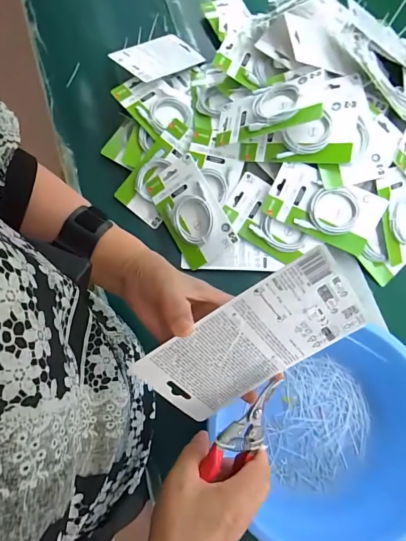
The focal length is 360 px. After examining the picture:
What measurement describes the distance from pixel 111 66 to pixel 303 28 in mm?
353

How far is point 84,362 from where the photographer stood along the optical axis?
291mm

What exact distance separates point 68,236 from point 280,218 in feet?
1.279

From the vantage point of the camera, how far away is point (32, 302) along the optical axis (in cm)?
20.4

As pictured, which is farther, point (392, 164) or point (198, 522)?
point (392, 164)

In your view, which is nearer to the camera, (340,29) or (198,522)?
(198,522)

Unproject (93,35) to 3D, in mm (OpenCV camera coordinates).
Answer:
(-268, -575, 885)

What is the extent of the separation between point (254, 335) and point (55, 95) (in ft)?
2.303

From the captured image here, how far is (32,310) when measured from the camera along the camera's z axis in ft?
0.664

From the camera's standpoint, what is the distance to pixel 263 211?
63.0 cm

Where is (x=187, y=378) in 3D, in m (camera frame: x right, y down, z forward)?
(-0.013, 0.092, 0.311)

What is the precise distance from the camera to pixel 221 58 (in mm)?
636

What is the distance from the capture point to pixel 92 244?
1.118ft

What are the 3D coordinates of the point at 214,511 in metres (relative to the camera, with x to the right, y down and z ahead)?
(0.009, 0.193, 0.291)

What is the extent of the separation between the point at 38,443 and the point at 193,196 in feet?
1.581

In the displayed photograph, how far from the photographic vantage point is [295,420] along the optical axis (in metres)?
0.580

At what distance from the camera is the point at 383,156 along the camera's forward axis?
2.022 feet

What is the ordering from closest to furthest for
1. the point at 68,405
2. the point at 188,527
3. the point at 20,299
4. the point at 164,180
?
the point at 20,299
the point at 68,405
the point at 188,527
the point at 164,180

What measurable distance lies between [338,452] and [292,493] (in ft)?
0.308

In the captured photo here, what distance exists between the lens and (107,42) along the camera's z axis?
2.828 feet

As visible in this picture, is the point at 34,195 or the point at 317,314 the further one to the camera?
the point at 34,195

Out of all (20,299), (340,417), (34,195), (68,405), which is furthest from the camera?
(340,417)

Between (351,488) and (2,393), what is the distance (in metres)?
0.550
